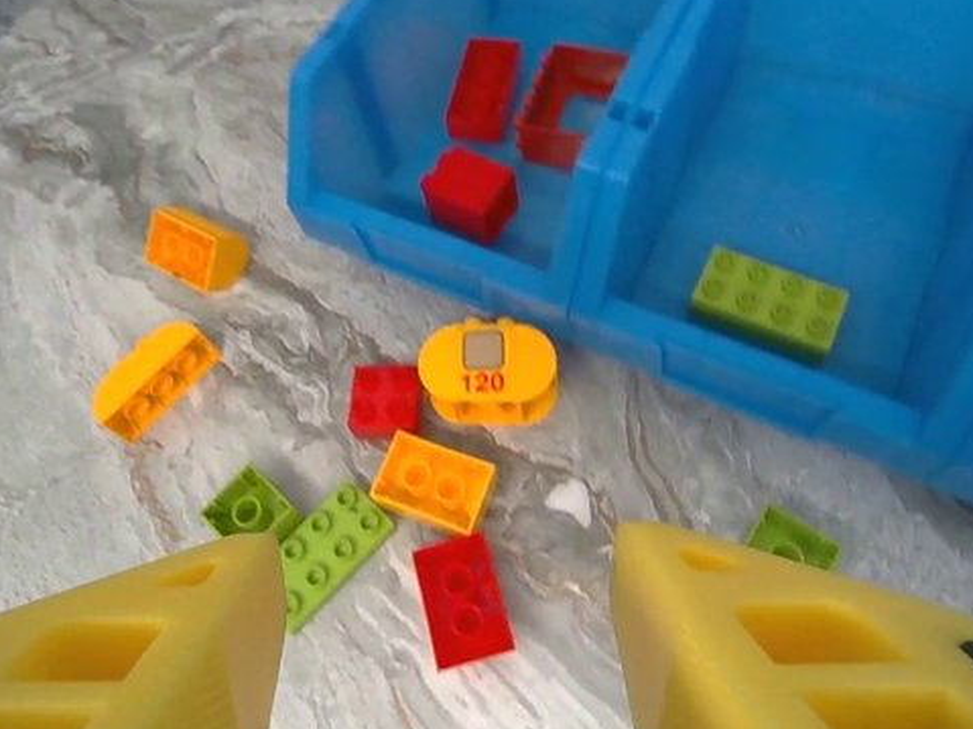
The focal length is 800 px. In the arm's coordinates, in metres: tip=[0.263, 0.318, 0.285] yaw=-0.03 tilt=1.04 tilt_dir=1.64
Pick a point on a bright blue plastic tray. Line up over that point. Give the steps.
Bright blue plastic tray: pixel (848, 102)
Going straight down, the gripper lands at: (560, 719)
Error right in the picture ≈ 0.190 m
Error up in the picture ≈ 0.292 m
Picture right, in the arm's axes = (cos(yaw), sin(yaw)) = (cos(-0.03), sin(-0.03)) = (1.000, -0.030)
Picture up, in the arm's axes = (-sin(yaw), cos(yaw)) = (0.030, 1.000)
Move = error right × picture right + error up × picture up = 0.190 × (1.000, -0.030) + 0.292 × (0.030, 1.000) = (0.199, 0.286) m
New position = tip + move = (0.263, 0.318) + (0.199, 0.286) = (0.462, 0.604) m
Length of the move = √(0.199² + 0.286²) = 0.348 m
Lined up before moving (within 0.02 m)? 0.348 ≥ 0.02, so no
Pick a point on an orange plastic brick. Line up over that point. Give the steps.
Orange plastic brick: pixel (427, 482)
Going straight down, the gripper lands at: (560, 719)
Error right in the picture ≈ -0.047 m
Error up in the picture ≈ 0.092 m
Picture right, in the arm's axes = (cos(yaw), sin(yaw)) = (cos(-0.03), sin(-0.03)) = (1.000, -0.030)
Picture up, in the arm's axes = (-sin(yaw), cos(yaw)) = (0.030, 1.000)
Move = error right × picture right + error up × picture up = -0.047 × (1.000, -0.030) + 0.092 × (0.030, 1.000) = (-0.044, 0.093) m
New position = tip + move = (0.263, 0.318) + (-0.044, 0.093) = (0.219, 0.411) m
Length of the move = √((-0.044)² + 0.093²) = 0.103 m
Lined up before moving (within 0.02 m)? 0.103 ≥ 0.02, so no
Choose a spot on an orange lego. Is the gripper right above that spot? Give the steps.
Orange lego: pixel (165, 364)
Going straight down, the gripper lands at: (560, 719)
Error right in the picture ≈ -0.177 m
Error up in the picture ≈ 0.157 m
Picture right, in the arm's axes = (cos(yaw), sin(yaw)) = (cos(-0.03), sin(-0.03)) = (1.000, -0.030)
Picture up, in the arm's axes = (-sin(yaw), cos(yaw)) = (0.030, 1.000)
Move = error right × picture right + error up × picture up = -0.177 × (1.000, -0.030) + 0.157 × (0.030, 1.000) = (-0.172, 0.162) m
New position = tip + move = (0.263, 0.318) + (-0.172, 0.162) = (0.091, 0.480) m
Length of the move = √((-0.172)² + 0.162²) = 0.236 m
Lined up (within 0.02 m)? 0.236 ≥ 0.02, so no
